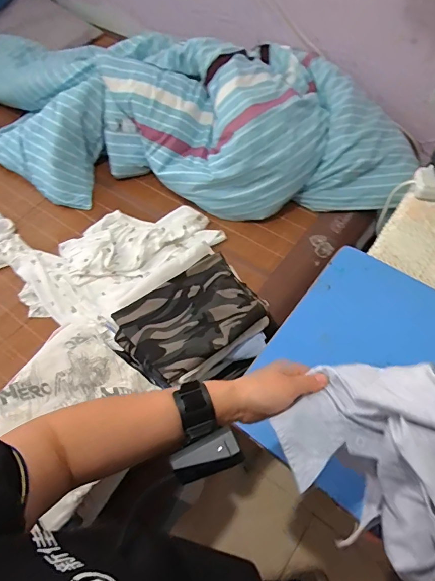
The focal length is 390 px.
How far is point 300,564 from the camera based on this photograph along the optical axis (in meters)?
1.122

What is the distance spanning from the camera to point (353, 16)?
131.7 centimetres

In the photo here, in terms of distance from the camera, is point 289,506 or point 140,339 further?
point 289,506

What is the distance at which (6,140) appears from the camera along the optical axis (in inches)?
56.48

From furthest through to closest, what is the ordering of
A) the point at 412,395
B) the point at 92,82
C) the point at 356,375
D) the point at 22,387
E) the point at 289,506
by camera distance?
the point at 92,82 > the point at 289,506 > the point at 22,387 > the point at 356,375 > the point at 412,395

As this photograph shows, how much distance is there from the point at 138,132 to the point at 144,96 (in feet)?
0.367

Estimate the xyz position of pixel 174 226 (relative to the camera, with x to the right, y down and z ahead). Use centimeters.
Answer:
(-13.8, -20.4, 124.7)

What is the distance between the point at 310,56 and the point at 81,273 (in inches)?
42.23

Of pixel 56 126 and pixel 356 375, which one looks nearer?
pixel 356 375

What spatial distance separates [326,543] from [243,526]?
0.244m

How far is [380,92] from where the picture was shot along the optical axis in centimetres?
138.5

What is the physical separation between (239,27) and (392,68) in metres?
0.699

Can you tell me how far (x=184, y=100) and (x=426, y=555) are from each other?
1.232 meters

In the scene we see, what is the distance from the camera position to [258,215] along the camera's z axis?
123.9 cm

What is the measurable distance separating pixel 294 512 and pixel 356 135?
3.834 feet

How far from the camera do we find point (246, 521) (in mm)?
1187

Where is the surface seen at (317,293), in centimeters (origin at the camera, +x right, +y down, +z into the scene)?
(17.8, 0.5, 69.7)

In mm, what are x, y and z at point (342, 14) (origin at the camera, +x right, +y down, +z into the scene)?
(419, -928, 1337)

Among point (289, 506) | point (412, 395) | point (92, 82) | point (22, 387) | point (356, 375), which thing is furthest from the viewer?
point (92, 82)

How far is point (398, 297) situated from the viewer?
71.1cm

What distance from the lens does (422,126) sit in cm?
138.6

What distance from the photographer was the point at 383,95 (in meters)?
1.378
